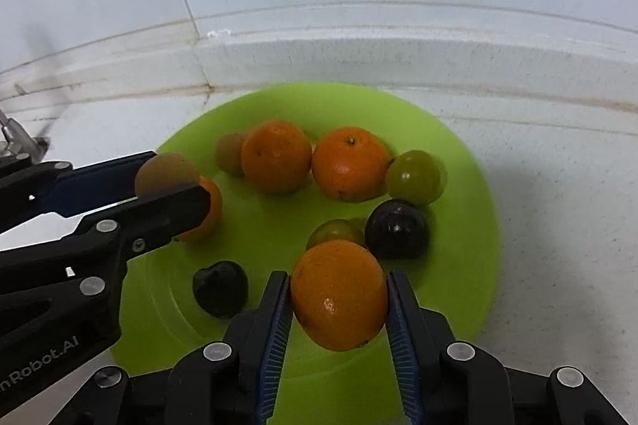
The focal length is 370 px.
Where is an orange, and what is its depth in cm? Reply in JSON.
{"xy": [339, 294], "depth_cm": 10.2}
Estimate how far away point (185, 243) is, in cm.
19.9
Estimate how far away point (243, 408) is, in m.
0.066
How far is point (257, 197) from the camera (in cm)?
21.3
